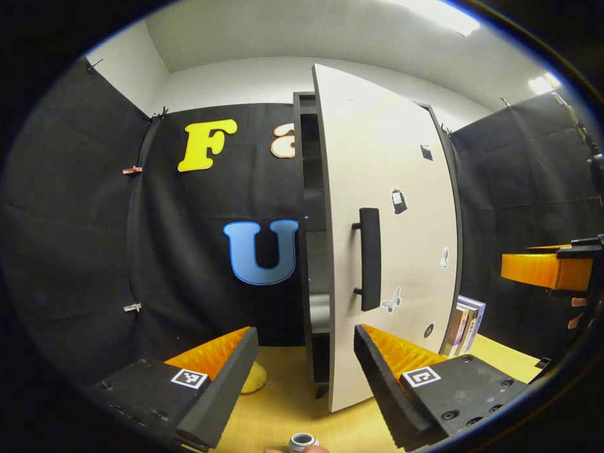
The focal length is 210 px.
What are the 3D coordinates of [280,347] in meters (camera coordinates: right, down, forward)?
(-0.099, 0.636, 0.809)

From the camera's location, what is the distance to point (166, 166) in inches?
32.35

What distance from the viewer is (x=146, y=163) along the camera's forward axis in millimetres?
786

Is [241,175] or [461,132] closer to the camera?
[241,175]

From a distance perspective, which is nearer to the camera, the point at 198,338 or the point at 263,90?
the point at 198,338

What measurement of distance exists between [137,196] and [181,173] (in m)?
0.259

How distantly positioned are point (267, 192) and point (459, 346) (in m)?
1.046

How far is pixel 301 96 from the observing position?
0.436 metres

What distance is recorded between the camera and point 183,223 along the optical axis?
0.823 meters

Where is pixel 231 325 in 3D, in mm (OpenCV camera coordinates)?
(-325, 516, 818)

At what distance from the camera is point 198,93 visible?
2.922 feet

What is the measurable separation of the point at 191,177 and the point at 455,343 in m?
1.313

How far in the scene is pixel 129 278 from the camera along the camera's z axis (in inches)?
26.86

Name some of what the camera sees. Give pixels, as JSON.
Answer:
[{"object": "dark cabinet", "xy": [308, 208]}, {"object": "black vertical handle", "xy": [369, 259]}, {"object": "cabinet door", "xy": [390, 241]}]

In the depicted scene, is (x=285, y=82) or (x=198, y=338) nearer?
(x=198, y=338)

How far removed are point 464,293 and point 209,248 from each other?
1496 mm

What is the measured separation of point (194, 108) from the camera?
88.0 cm

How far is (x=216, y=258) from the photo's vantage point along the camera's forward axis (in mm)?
830
